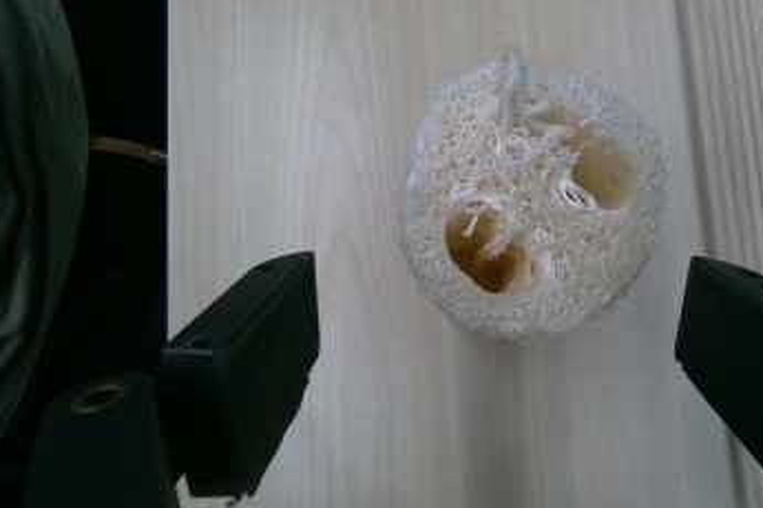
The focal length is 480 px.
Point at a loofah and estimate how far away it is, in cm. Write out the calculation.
Location: (531, 199)
Endpoints: (493, 334), (566, 74)
Size in pixels = sqrt((566 - 493)**2 + (334 - 74)**2) = 270 px
Real size ~ 5.8 cm
Distance from the camera = focal length * real size / size in pixels = 480 * 5.8 / 270 = 10.3 cm
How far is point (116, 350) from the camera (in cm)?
26.9
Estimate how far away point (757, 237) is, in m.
0.179
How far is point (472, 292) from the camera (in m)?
0.105
